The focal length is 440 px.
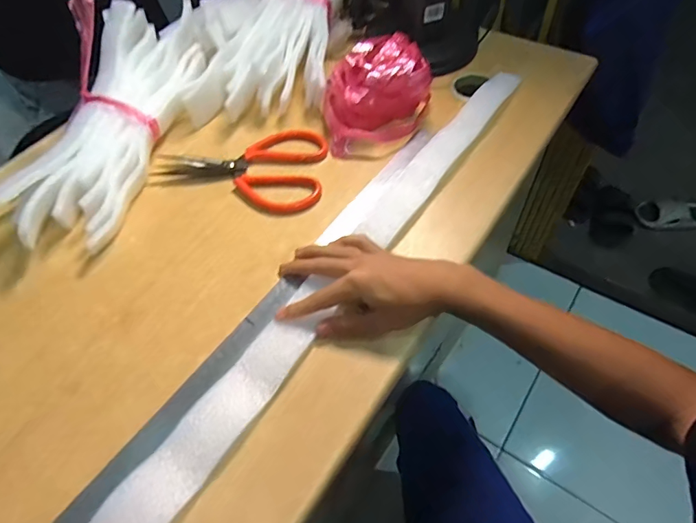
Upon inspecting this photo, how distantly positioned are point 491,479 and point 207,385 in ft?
1.32

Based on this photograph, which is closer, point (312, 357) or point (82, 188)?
point (312, 357)

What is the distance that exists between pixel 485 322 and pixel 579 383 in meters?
0.09

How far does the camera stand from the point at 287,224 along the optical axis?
496mm

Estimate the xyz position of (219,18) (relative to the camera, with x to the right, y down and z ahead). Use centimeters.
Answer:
(-17.7, -33.5, 61.2)

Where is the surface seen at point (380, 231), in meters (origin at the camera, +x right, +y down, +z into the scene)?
(0.035, -0.032, 0.469)

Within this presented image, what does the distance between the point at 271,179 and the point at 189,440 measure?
0.984 feet

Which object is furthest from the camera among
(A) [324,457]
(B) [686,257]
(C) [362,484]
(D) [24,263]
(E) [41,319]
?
(B) [686,257]

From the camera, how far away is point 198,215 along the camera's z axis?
0.51 meters

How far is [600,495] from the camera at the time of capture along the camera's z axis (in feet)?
3.12

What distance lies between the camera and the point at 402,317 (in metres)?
0.39

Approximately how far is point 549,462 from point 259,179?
36.45 inches

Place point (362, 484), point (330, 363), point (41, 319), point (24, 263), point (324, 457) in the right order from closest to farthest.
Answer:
point (324, 457) < point (330, 363) < point (41, 319) < point (24, 263) < point (362, 484)

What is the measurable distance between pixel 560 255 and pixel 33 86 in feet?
5.28

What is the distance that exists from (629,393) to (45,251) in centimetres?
59.3

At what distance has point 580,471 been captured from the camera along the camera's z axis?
0.97 m

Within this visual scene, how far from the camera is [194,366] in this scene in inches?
16.01

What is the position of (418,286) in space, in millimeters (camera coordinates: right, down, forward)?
(61, 22, 381)

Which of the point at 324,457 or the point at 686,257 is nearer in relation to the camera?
the point at 324,457

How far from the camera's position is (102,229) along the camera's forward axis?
1.569 feet

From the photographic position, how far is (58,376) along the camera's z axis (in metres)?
0.41

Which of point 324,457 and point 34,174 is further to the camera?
point 34,174

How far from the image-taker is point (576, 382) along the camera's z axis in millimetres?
373
